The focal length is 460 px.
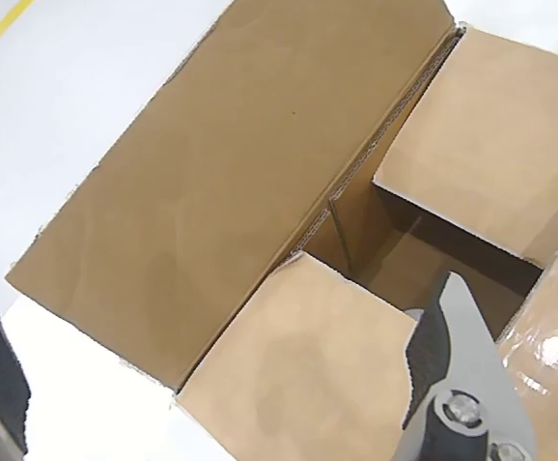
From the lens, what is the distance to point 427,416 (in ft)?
0.286

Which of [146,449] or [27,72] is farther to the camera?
[27,72]

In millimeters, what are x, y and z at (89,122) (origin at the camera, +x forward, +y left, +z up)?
(1517, 642, 372)

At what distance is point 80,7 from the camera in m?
1.807

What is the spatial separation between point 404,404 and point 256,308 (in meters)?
0.094

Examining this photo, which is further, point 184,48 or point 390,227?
point 184,48

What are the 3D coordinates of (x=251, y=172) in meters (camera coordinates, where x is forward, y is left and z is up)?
(0.285, 0.017, 0.035)

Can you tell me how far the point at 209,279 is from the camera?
28.2 centimetres

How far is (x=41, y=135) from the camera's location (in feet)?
5.074

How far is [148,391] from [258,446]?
0.757ft

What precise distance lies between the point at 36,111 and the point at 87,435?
4.964 ft

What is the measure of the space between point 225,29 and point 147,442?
0.362 metres

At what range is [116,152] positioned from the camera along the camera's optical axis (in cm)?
24.1

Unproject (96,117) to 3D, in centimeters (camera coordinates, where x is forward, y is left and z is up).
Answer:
(151.9, 61.9, 38.8)

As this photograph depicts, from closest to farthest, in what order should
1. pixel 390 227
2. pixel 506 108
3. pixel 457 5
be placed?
1. pixel 506 108
2. pixel 390 227
3. pixel 457 5

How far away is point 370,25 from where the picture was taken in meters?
0.301

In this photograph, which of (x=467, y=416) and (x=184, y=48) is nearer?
(x=467, y=416)

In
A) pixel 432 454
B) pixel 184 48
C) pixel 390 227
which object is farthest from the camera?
pixel 184 48

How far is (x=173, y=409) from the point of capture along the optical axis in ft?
1.393

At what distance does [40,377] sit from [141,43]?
1438 mm

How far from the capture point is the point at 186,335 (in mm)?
278

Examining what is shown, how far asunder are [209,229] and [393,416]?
0.463 ft

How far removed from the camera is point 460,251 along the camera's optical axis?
16.72 inches
